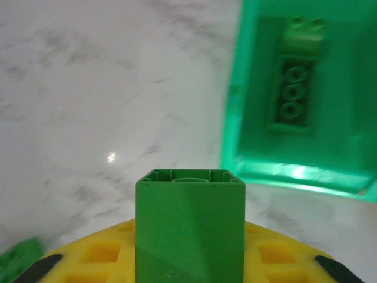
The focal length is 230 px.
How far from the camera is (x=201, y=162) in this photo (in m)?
0.220

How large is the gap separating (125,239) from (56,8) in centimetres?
30.7

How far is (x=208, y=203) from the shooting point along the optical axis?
0.206ft

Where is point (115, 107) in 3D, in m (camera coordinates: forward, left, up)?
(0.241, 0.076, 0.037)

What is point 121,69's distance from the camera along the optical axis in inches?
9.73

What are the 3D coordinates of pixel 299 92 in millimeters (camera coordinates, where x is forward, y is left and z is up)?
(194, -94, 43)

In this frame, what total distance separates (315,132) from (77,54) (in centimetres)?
26.0

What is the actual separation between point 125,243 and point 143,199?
0.059 feet

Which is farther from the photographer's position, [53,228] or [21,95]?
[21,95]

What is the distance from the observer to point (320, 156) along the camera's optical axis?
0.204m

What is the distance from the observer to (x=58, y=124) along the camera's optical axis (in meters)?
0.247

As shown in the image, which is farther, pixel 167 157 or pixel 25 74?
pixel 25 74

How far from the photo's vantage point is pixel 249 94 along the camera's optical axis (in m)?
0.222

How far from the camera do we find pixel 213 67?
9.18 inches

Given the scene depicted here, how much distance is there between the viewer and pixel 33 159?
24.4cm

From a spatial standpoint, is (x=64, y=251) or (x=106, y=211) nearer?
(x=64, y=251)
